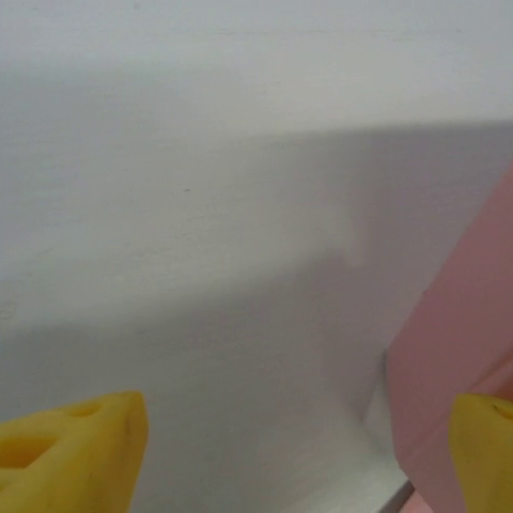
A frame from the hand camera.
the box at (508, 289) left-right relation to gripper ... right
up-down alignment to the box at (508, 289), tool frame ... up 27 millimeters
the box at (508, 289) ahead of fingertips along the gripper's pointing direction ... 8 millimeters
